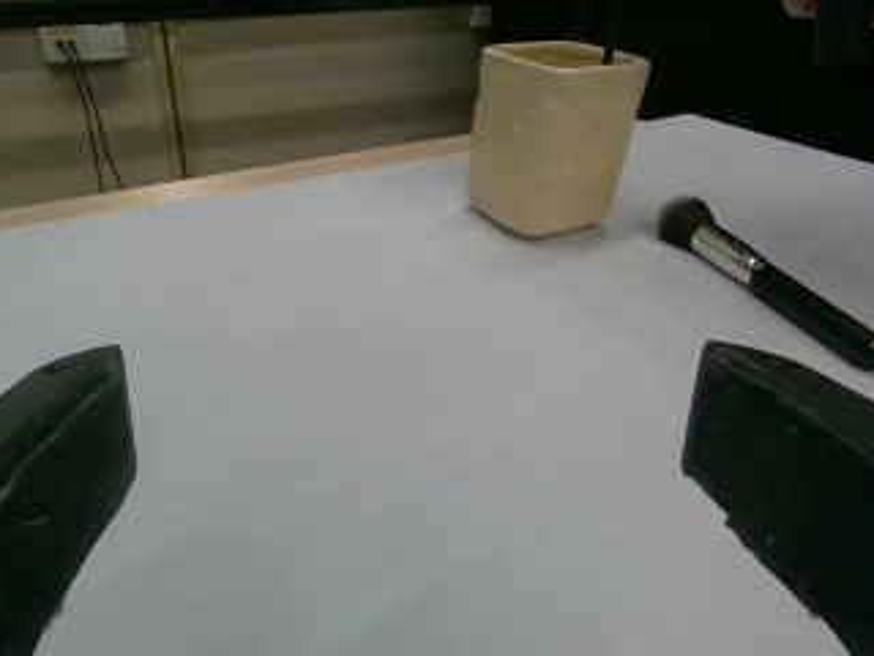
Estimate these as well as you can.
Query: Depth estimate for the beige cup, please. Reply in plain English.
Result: Approximately 34 centimetres.
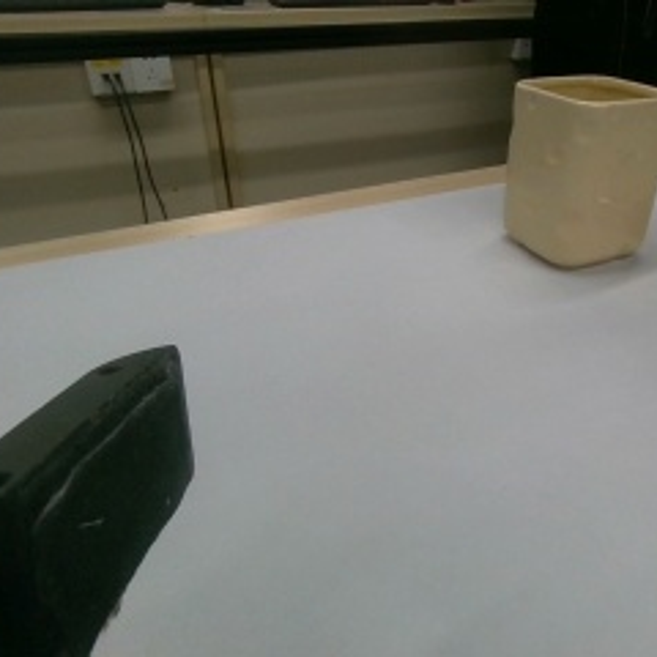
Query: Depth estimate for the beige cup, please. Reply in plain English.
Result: Approximately 34 centimetres.
